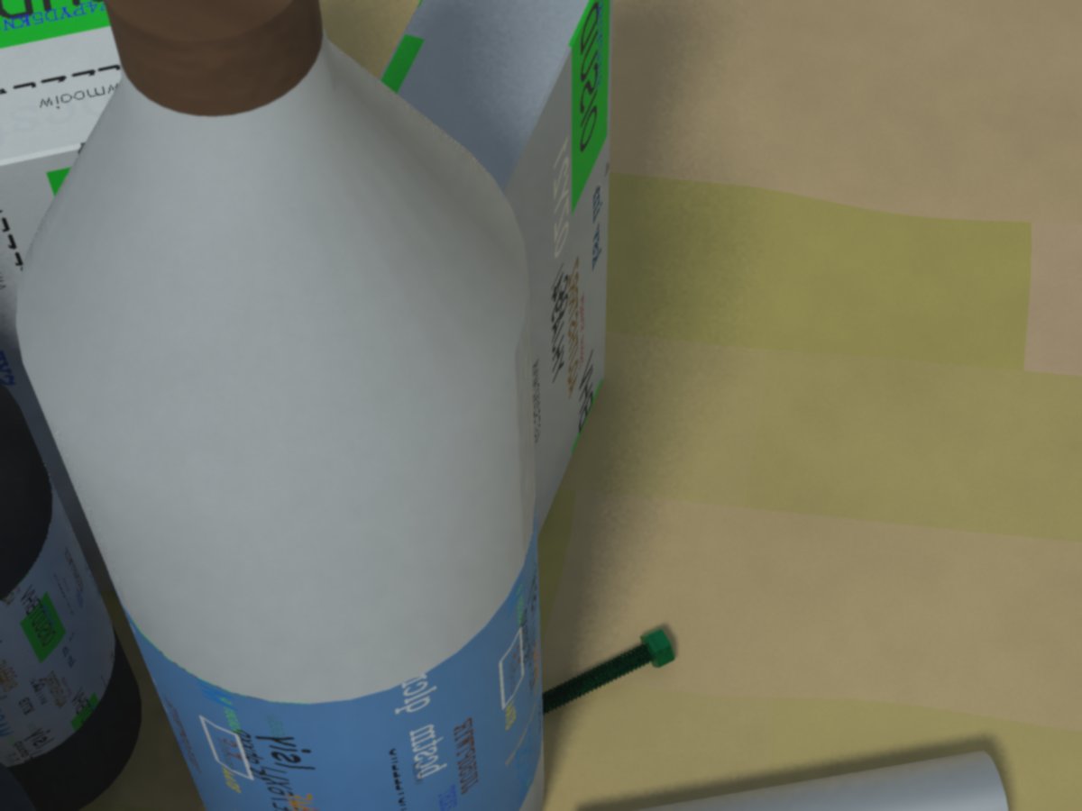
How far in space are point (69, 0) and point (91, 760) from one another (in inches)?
7.87

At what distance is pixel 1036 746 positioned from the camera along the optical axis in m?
0.56

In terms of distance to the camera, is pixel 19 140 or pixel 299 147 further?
pixel 19 140

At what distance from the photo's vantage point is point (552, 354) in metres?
0.54

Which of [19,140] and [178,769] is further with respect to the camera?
[178,769]

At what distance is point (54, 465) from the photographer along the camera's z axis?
1.731 feet

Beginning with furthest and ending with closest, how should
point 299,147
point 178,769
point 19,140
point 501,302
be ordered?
point 178,769 > point 19,140 > point 501,302 > point 299,147

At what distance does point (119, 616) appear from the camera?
0.58 m

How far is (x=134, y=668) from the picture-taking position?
576mm

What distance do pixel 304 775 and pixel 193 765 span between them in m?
0.05

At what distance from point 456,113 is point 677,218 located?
215mm

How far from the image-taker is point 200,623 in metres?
0.38

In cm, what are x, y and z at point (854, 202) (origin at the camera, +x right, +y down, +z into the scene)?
(9.9, -6.4, 65.8)

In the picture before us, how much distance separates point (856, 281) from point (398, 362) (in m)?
0.33

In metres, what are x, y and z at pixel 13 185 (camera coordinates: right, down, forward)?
(-0.110, -0.046, 0.436)

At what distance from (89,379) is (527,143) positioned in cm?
14.0

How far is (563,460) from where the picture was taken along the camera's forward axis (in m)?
0.60

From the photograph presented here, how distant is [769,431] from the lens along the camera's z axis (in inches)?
24.15

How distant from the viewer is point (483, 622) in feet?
1.34

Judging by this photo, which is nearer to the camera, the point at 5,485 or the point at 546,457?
the point at 5,485

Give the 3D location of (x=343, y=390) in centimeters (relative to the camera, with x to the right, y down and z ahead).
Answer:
(-3.1, -0.2, 32.8)

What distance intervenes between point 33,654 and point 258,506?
0.17 m

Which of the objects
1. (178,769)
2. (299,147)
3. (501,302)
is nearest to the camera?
(299,147)
